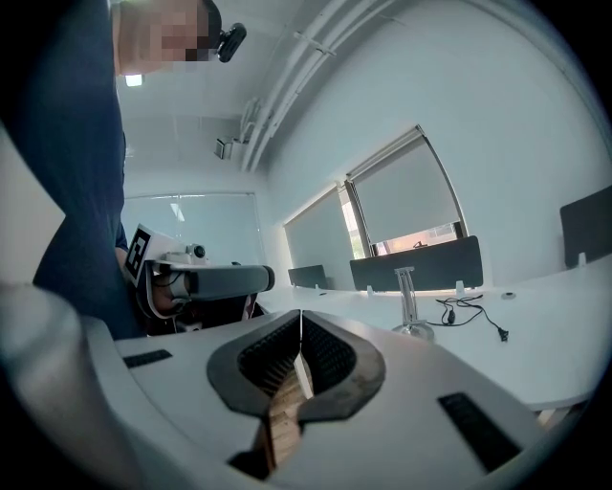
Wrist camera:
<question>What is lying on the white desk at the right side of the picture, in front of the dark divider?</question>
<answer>A black cable with a plug</answer>
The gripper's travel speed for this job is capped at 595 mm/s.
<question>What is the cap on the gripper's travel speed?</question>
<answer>The gripper's travel speed is capped at 595 mm/s.</answer>
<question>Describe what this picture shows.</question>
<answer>A fisheye view from a gripper shows a person in dark clothing standing in a white office with long desks, dark dividers and windows with blinds.</answer>
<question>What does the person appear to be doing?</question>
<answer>Operating a hand-held gripper device</answer>
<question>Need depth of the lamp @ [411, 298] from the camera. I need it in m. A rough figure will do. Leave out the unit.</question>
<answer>0.4</answer>
